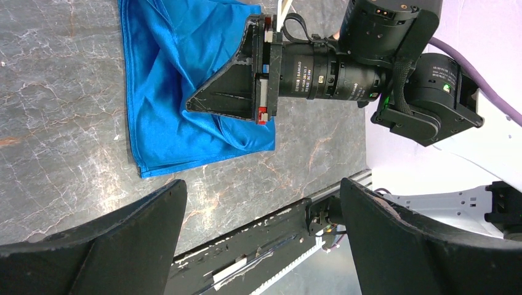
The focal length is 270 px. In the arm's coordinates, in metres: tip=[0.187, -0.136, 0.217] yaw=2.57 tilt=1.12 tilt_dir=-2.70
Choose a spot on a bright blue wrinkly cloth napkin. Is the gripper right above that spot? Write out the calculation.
Bright blue wrinkly cloth napkin: at (181, 33)
Spot straight below the gripper: (119, 164)
Error right in the image ≈ 0.075 m
Error up in the image ≈ 0.166 m
Image right, in the arm's axes = (cos(yaw), sin(yaw)) = (cos(2.57), sin(2.57)) = (-0.841, 0.541)
Image up, in the arm's axes = (-sin(yaw), cos(yaw)) = (-0.541, -0.841)
Move = error right * image right + error up * image up = 0.075 * (-0.841, 0.541) + 0.166 * (-0.541, -0.841) = (-0.153, -0.099) m
Target = tip + move = (0.187, -0.136) + (-0.153, -0.099) = (0.034, -0.235) m
Length of the move = sqrt((-0.153)^2 + (-0.099)^2) = 0.182 m
Lined up (within 0.02 m)? 0.182 >= 0.02, so no
